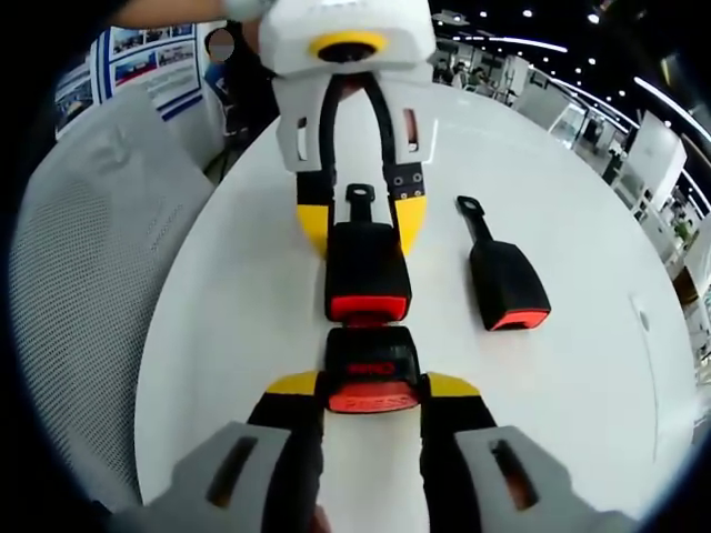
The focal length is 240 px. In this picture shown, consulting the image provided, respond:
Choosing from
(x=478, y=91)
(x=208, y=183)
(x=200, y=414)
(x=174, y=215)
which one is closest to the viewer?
(x=200, y=414)

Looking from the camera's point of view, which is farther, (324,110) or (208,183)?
(208,183)

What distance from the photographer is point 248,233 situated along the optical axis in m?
0.195

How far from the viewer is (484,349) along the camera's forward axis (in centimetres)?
14.5

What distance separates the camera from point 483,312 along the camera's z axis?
0.154m

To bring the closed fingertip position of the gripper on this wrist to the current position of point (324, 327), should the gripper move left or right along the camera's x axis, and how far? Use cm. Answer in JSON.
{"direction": "left", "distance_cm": 3.0}

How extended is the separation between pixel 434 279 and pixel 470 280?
32mm

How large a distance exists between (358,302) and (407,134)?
0.104 meters

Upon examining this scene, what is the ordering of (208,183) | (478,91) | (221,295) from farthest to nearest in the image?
(478,91), (208,183), (221,295)

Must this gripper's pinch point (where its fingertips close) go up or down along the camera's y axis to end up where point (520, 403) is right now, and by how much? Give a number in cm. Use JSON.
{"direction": "down", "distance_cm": 3.0}

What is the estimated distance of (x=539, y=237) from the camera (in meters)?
0.225

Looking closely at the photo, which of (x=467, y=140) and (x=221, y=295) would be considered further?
(x=467, y=140)

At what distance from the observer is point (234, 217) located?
0.681 feet

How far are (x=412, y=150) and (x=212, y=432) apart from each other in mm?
216

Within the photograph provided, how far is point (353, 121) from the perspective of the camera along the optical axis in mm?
385

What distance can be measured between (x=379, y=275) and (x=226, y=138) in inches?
86.36

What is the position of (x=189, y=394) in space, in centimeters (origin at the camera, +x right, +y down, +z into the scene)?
(-11.8, 8.2, 11.0)

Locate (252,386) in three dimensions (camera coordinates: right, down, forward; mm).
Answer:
(-69, 70, 121)

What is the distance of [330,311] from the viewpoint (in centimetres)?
14.0

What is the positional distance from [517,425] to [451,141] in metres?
0.433

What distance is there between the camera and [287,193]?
0.232 metres

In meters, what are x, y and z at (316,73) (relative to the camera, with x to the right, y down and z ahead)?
(-0.028, -0.113, 0.096)

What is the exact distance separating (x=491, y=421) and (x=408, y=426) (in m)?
0.066

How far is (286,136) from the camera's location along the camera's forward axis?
4.76 inches

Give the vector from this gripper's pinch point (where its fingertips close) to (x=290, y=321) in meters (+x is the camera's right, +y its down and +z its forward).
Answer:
(-0.054, -0.029, 0.025)

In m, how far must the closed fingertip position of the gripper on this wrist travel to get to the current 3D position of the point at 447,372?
0.050

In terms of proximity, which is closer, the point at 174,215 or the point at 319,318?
the point at 319,318
